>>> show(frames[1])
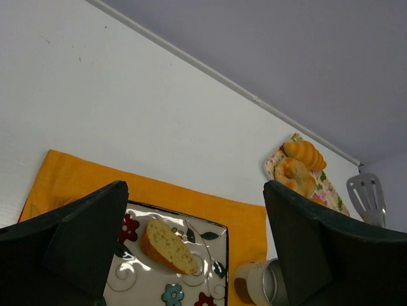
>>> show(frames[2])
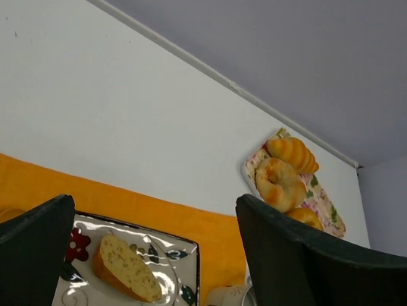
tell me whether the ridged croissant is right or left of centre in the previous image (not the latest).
right
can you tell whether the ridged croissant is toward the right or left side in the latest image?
right
